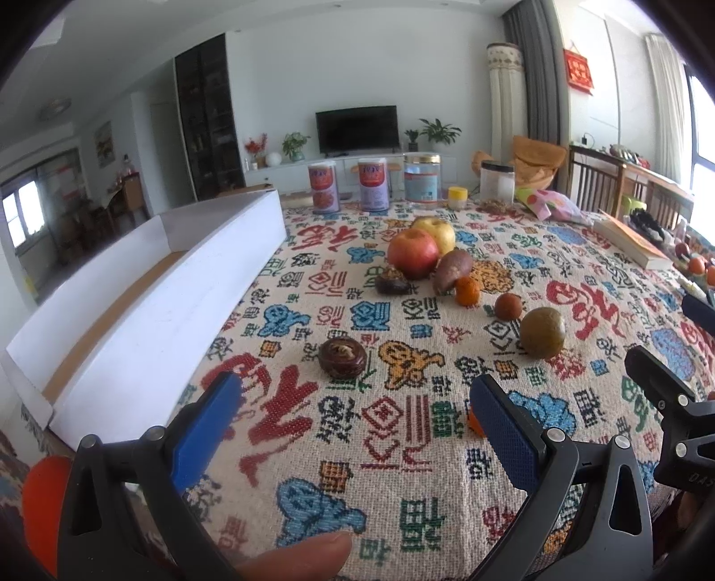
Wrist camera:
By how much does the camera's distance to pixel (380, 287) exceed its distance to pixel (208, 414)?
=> 24.5 centimeters.
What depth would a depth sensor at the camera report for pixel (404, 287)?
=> 31.9 centimeters.
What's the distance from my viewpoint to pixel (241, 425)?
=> 19.5 centimeters.
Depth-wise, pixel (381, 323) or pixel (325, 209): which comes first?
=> Pixel (381, 323).
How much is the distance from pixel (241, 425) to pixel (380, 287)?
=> 21.2 centimeters.
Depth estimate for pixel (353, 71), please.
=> 221.3 centimeters.
